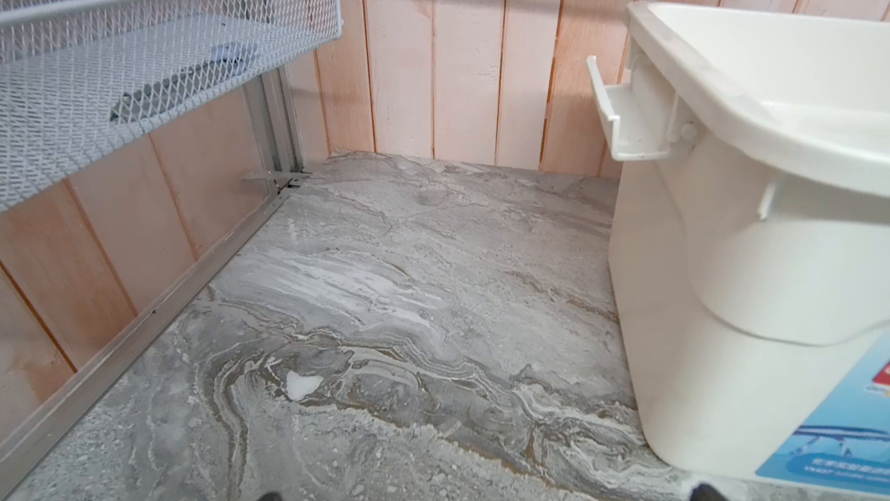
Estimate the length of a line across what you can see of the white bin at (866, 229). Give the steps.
True size ≈ 26.6 cm
Edge pixels: (835, 487), (876, 22)
Size in pixels = √((876 - 835)² + (487 - 22)²) = 467 px
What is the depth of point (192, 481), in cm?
20.7
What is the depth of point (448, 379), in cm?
26.0
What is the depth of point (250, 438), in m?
0.224
